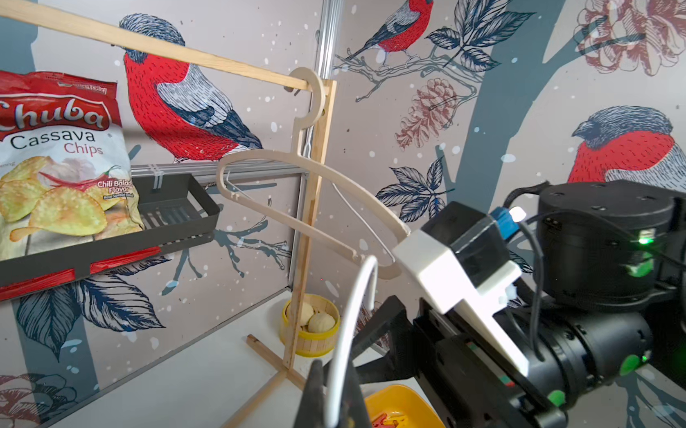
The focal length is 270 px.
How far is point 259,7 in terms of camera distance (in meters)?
0.596

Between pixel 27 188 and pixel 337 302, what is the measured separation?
0.783 meters

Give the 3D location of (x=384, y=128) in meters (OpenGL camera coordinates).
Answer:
(0.106, 0.208, -0.731)

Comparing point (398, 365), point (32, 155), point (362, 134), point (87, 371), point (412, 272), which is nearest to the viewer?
point (412, 272)

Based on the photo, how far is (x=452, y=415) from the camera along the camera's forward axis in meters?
0.187

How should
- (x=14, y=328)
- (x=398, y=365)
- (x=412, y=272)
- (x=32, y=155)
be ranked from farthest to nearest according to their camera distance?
(x=14, y=328) > (x=32, y=155) > (x=398, y=365) > (x=412, y=272)

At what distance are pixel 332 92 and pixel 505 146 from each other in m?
0.394

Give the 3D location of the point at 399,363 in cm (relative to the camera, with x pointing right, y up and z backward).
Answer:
(4.3, -10.7, -21.4)

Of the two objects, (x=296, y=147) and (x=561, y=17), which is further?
(x=561, y=17)

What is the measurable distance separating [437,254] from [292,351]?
0.578m

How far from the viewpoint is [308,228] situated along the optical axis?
432 millimetres

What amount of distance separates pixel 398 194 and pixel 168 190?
53.5 cm

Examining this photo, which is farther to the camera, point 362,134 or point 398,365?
point 362,134

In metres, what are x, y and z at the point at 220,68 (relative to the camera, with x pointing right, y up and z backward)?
(-0.124, 0.137, -0.269)

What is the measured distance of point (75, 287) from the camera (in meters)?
0.473

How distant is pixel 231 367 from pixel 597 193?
70.8cm

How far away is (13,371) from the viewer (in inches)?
16.79

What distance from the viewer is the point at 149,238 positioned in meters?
0.383

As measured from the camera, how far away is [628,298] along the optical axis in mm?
167

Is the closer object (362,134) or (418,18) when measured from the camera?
(418,18)

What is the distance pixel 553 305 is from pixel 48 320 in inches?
28.38

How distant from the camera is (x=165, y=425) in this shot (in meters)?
0.492

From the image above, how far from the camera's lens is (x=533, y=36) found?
1.785ft
